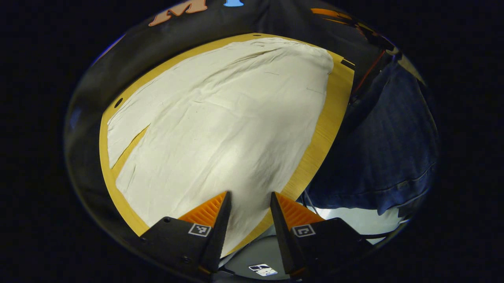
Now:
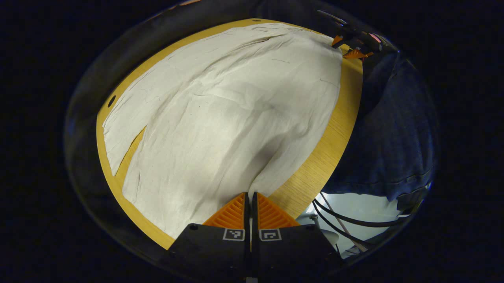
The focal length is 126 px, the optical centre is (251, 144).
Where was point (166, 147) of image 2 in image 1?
[163, 143]
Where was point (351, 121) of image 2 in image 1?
[335, 125]
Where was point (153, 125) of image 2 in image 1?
[155, 125]
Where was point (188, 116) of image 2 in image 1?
[186, 119]
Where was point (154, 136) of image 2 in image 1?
[154, 134]
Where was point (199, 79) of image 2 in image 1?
[199, 88]
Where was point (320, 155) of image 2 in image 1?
[301, 156]
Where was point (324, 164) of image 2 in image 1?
[306, 164]
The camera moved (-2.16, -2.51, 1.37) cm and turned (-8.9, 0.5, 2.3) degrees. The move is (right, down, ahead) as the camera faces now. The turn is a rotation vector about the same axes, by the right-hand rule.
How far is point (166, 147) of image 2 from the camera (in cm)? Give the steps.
Same point in image 1: (163, 143)
Lens distortion: too large to triangulate
Estimated depth ≈ 14.8 cm
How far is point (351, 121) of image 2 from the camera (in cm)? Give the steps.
Same point in image 1: (335, 125)
Lens distortion: too large to triangulate
Estimated depth ≈ 14.4 cm
